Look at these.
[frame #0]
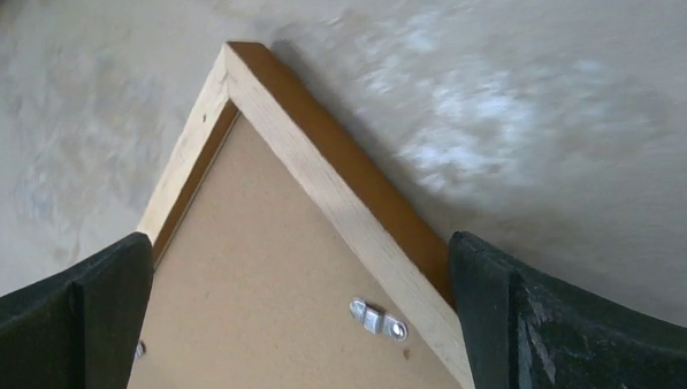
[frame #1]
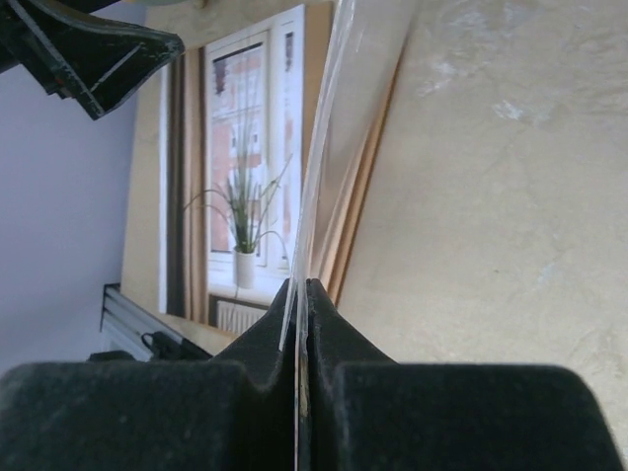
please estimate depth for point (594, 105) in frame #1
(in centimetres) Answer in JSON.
{"value_cm": 31.2}
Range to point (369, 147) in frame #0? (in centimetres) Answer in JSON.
{"value_cm": 17.8}
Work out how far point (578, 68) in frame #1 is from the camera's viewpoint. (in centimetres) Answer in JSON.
{"value_cm": 31.9}
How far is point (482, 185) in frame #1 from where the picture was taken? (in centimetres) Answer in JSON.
{"value_cm": 36.4}
